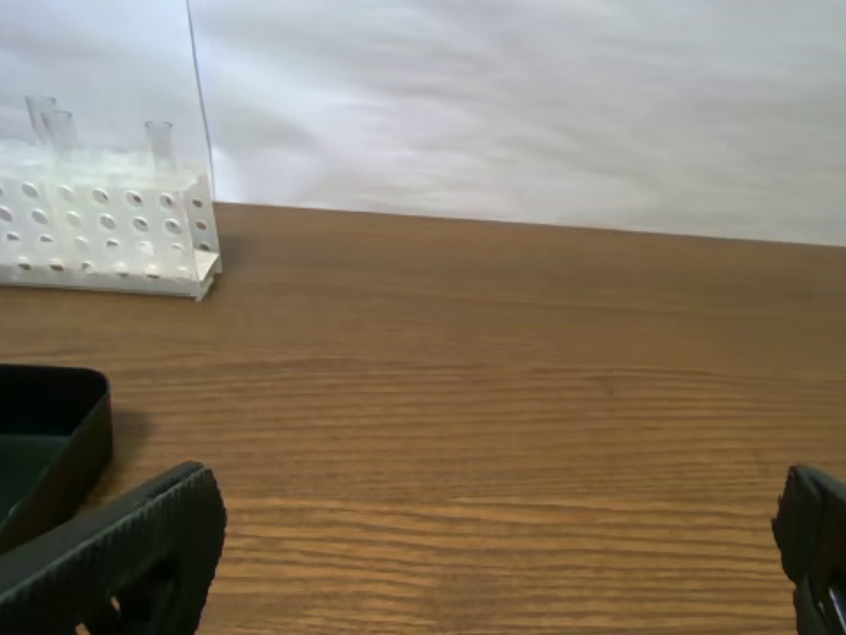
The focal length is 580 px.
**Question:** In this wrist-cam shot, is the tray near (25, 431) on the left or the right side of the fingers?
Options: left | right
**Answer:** left

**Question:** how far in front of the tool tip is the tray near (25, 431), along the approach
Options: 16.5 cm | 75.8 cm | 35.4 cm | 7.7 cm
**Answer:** 16.5 cm

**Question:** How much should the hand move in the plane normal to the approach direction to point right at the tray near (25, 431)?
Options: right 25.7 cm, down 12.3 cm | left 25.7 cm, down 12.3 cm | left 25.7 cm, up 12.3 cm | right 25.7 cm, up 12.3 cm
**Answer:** left 25.7 cm, down 12.3 cm

